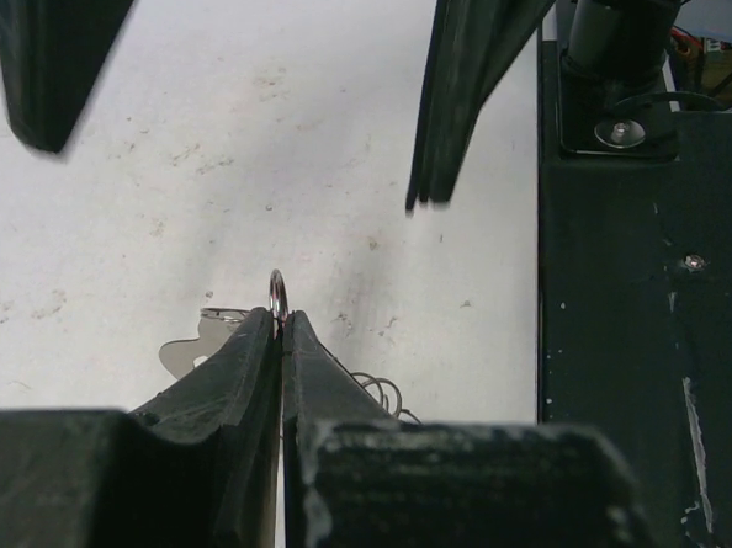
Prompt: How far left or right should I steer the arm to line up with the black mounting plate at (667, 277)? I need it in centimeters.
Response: 20.7 cm to the right

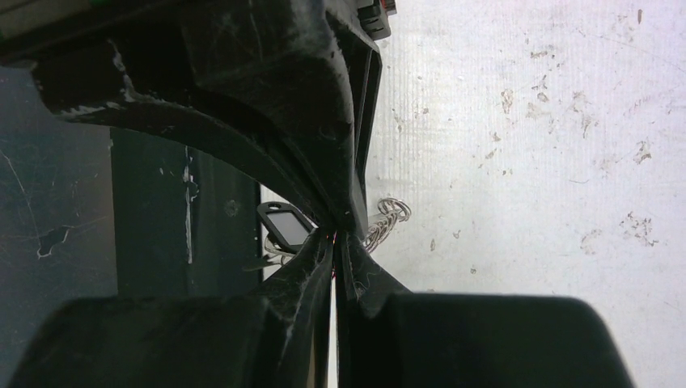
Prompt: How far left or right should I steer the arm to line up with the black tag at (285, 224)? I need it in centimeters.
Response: 2.4 cm to the left

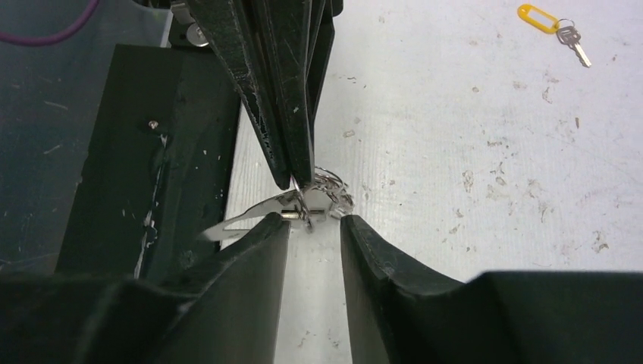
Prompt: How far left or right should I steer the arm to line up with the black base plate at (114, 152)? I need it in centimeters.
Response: 19.1 cm to the left

